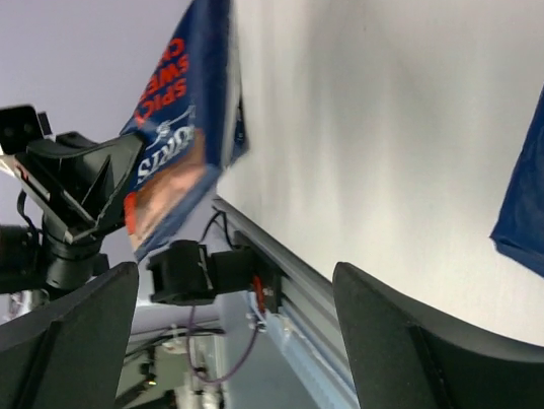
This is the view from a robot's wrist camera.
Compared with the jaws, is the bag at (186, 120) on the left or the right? left
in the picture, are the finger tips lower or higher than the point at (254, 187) lower
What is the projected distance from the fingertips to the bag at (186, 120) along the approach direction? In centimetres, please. about 10.4 centimetres
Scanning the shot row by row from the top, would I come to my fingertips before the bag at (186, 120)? no
